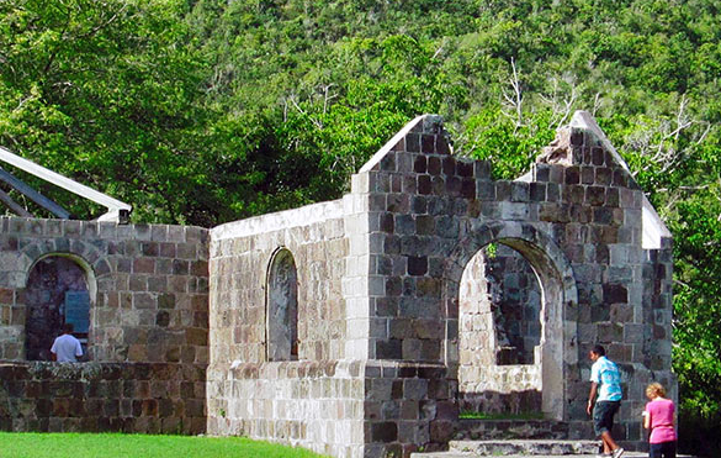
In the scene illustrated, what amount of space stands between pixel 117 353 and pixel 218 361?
4.98 ft

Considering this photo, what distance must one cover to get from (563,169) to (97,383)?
7.28 meters

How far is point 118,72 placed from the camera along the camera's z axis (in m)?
32.6

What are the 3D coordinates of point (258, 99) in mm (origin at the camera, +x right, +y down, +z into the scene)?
(-3124, -3953, 47122)

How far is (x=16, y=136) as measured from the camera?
2865 centimetres

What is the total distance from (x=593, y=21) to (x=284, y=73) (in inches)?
447

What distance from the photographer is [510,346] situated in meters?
25.0

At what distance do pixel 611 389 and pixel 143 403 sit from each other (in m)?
7.12

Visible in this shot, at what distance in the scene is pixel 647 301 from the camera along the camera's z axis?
22.0 metres

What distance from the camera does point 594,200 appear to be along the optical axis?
820 inches

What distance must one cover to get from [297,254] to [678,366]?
11.2 metres

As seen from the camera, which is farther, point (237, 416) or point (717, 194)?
point (717, 194)

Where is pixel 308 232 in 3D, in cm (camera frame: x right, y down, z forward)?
(-69, 5, 2068)

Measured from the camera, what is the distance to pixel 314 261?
20522 mm

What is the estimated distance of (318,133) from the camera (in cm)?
3475

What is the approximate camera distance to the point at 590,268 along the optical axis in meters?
20.7

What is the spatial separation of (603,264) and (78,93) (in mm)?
14704

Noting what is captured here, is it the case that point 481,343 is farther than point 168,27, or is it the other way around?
point 168,27

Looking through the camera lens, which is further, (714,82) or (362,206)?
(714,82)

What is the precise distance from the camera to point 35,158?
29.0 metres

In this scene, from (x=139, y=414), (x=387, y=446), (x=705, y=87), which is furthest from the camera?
(x=705, y=87)

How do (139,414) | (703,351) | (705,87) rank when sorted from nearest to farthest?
(139,414)
(703,351)
(705,87)

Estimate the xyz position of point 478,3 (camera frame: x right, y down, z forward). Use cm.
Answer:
(423, -807, 5558)
